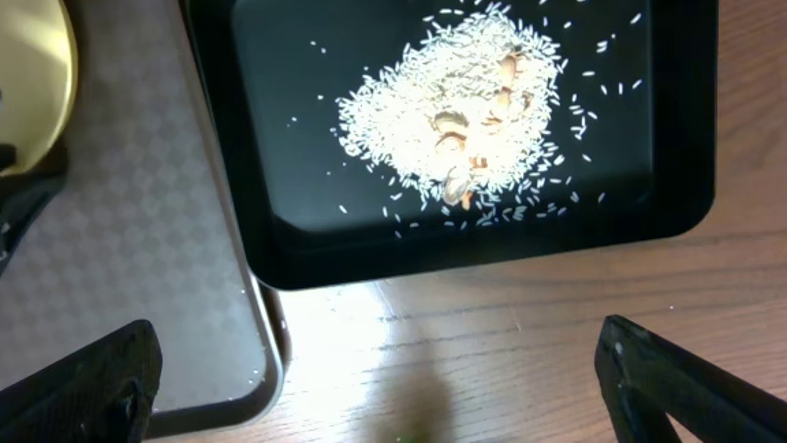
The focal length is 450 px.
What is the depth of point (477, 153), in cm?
28.0
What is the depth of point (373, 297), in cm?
31.3
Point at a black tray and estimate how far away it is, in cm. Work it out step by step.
Pixel: (675, 114)
Edges: (211, 121), (715, 121)
Span in the image = 715 − 211 = 504 px
Real span ≈ 28.5 cm
Distance = focal length × real span / span in the image = 450 × 28.5 / 504 = 25.4 cm
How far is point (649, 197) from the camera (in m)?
0.29
